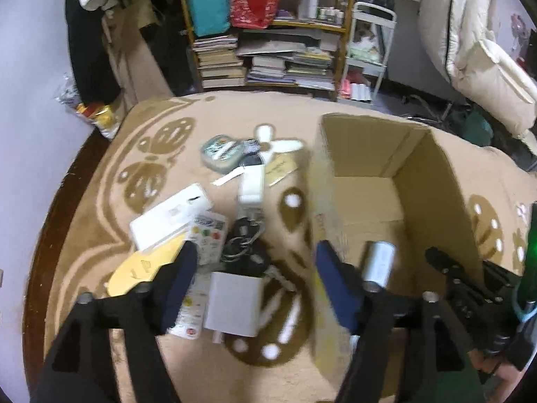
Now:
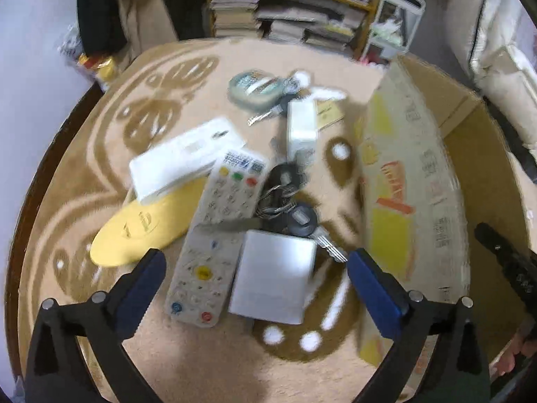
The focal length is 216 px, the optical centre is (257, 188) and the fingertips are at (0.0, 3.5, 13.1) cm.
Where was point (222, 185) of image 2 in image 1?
[195, 240]
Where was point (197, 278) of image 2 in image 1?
[183, 305]
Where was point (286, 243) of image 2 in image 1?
[240, 280]
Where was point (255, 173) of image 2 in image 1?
[218, 230]
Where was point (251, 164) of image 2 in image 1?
[214, 223]
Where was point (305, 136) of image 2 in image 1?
[251, 200]
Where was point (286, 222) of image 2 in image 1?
[244, 263]
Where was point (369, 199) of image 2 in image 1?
[313, 240]
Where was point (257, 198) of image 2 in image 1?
[221, 248]
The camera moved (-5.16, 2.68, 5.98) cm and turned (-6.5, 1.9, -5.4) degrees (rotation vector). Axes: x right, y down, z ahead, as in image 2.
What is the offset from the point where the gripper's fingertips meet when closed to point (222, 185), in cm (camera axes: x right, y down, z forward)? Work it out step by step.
Same point in image 1: (195, 240)
Lens distortion: too large to triangulate
Estimated depth ~ 16.6 cm
Right of the camera = (x - centre x) * depth / focal length = (222 - 257) * 16.6 / 216 = -2.7 cm
Down from the camera = (y - centre y) * depth / focal length = (185 - 188) * 16.6 / 216 = -0.2 cm
From the fingertips = (right, down, depth) - fingertips = (-2.7, -0.2, 16.6) - (0.0, 3.5, 13.1) = (-2.7, -3.7, 3.5) cm
Is that point where the fingertips would close? no
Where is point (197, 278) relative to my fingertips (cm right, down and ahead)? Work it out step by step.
Same point in image 1: (183, 305)
Lens distortion: too large to triangulate
Estimated depth ~ 14.5 cm
Right of the camera ~ -4.4 cm
Down from the camera ~ 6.7 cm
From the fingertips = (right, down, depth) - fingertips = (-4.4, 6.7, 14.5) - (0.0, 3.5, 13.1) = (-4.4, 3.2, 1.4) cm
Is that point where the fingertips would close? no
